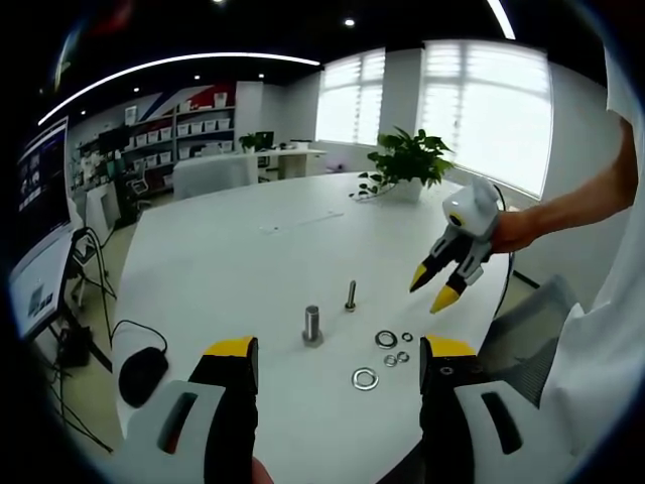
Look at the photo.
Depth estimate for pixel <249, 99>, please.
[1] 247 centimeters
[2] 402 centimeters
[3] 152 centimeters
2
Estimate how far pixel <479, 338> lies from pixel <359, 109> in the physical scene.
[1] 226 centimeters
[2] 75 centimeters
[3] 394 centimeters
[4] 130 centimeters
3
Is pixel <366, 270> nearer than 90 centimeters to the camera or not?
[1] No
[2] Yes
2
